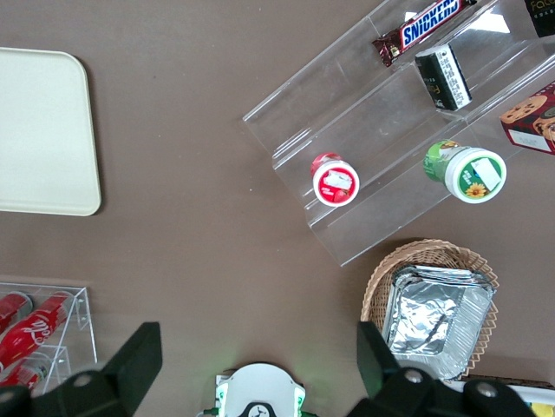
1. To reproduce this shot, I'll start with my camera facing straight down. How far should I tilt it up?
19 deg.
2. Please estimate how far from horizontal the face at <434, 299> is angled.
10 deg.
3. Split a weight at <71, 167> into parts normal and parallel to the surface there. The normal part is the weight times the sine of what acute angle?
90 deg.
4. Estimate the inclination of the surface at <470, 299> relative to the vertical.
45 deg.
